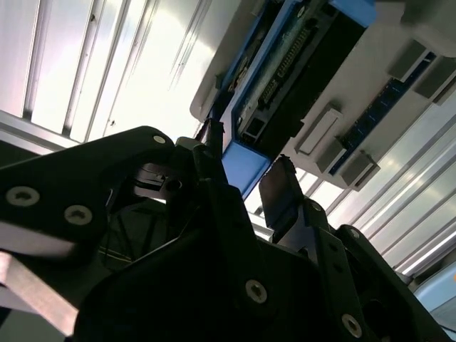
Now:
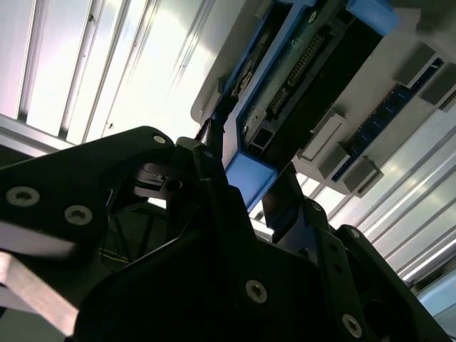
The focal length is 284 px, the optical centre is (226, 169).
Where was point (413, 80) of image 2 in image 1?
[407, 74]
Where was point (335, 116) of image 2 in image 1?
[331, 110]
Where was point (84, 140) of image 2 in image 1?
[87, 138]
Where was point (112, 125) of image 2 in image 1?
[114, 122]
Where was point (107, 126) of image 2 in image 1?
[109, 123]
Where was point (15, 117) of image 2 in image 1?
[20, 116]
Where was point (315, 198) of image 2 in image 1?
[314, 193]
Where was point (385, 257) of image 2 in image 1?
[383, 253]
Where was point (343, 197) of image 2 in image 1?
[341, 191]
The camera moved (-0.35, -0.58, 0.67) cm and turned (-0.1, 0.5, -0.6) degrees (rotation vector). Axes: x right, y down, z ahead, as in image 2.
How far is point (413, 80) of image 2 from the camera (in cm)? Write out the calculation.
Same point in image 1: (407, 74)
Lens distortion: small
Without the rotation = (407, 74) rotated by (0.1, -0.5, 0.6) degrees = (405, 76)
Disparity in x = 405 - 413 = -8 px, too small to triangulate
Depth by eye: about 23.4 cm
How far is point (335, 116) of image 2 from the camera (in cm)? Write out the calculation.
Same point in image 1: (331, 110)
Lens distortion: small
Without the rotation = (331, 110) rotated by (0.1, -0.5, 0.6) degrees = (329, 111)
Disparity in x = 329 - 335 = -6 px, too small to triangulate
Depth by eye: about 26.4 cm
